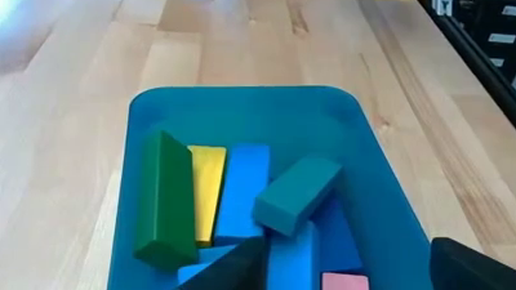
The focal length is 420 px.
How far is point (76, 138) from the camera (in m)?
0.293
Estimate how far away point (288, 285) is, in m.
0.197
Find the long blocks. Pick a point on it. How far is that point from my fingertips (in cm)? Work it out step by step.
Where the fingertips would meet: pixel (339, 259), depth ≈ 11.0 cm
Long blocks: pixel (293, 199), depth ≈ 21.2 cm
Ahead = object depth - fingertip depth = 21.2 - 11.0 = 10.2 cm
Right of the fingertips ≈ -1.4 cm
Down from the fingertips ≈ -1.2 cm
Distance = √(ahead² + right² + down²) = √(10.2² + (-1.4)² + (-1.2)²) = 10.4 cm
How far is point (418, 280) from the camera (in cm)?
18.5
